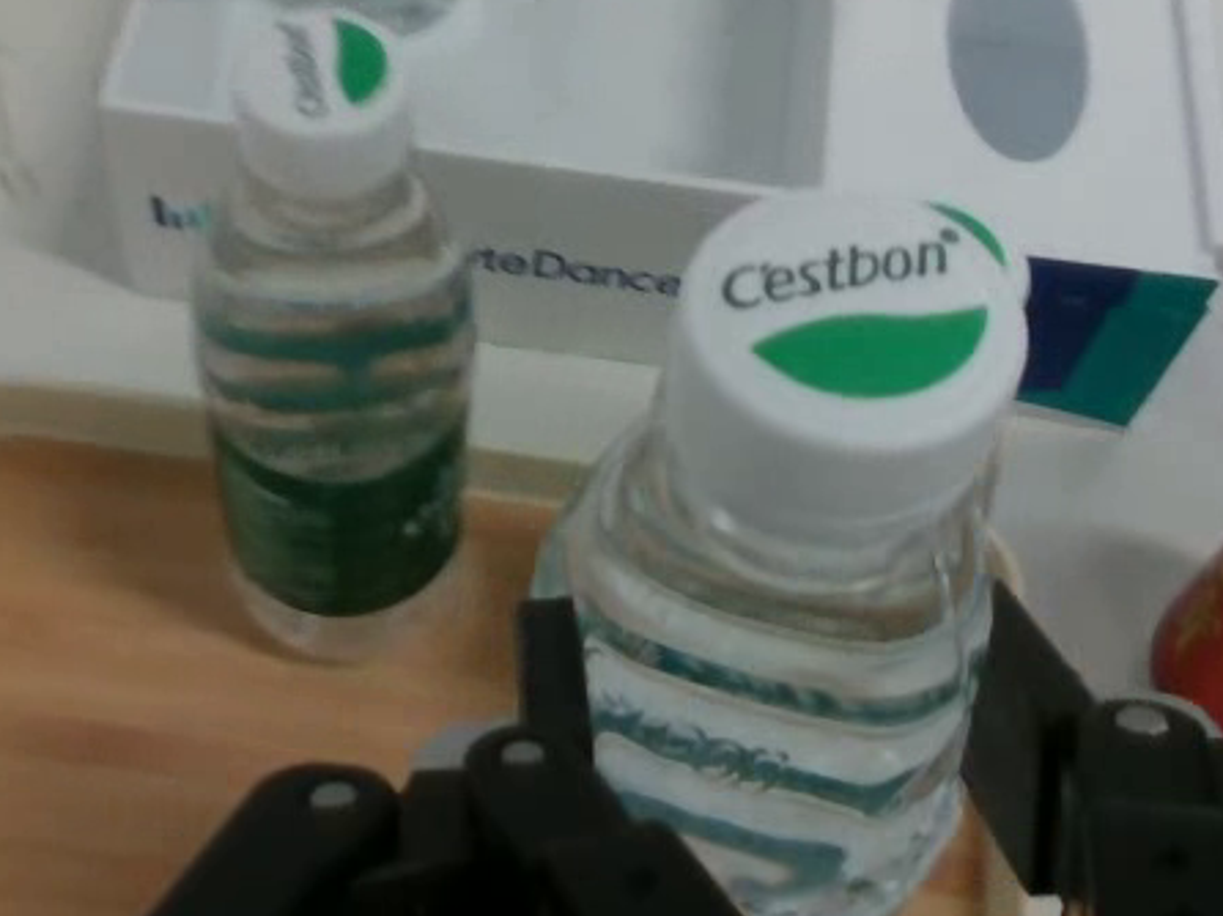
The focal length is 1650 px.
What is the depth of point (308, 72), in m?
0.301
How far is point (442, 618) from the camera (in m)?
0.429
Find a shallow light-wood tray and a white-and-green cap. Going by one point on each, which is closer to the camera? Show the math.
Shallow light-wood tray: at (56, 703), depth ≈ 41.3 cm
White-and-green cap: at (322, 116), depth ≈ 29.6 cm
Depths: 29.6 < 41.3
Closer to the camera: white-and-green cap
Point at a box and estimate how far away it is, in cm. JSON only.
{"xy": [706, 20], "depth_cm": 55.0}
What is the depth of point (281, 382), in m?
0.327
